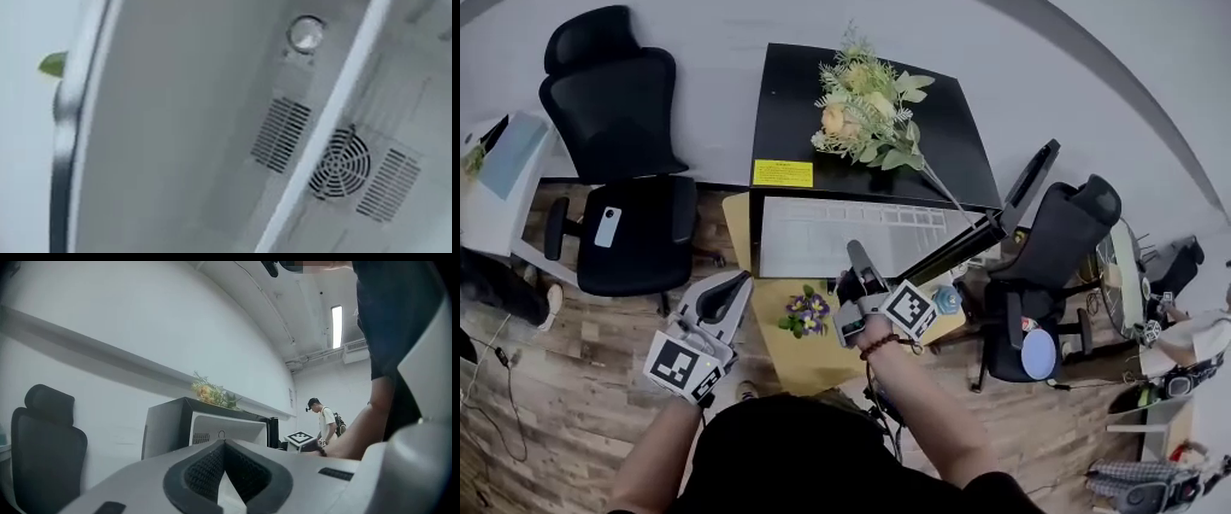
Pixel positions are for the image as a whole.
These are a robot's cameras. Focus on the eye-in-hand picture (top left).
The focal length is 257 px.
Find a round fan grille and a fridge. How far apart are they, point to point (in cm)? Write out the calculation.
Round fan grille: at (339, 161), depth ≈ 30.1 cm
Fridge: at (167, 82), depth ≈ 16.4 cm
Gap in the image plane ≈ 16.7 cm
Depth gap = 30.1 - 16.4 = 13.7 cm
Distance = √(gap in the image plane² + depth gap²) = √(16.7² + 13.7²) = 21.6 cm
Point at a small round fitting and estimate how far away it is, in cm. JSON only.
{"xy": [305, 34], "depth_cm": 26.1}
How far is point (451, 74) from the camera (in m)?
0.247
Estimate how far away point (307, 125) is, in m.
0.286
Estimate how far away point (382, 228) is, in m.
0.312
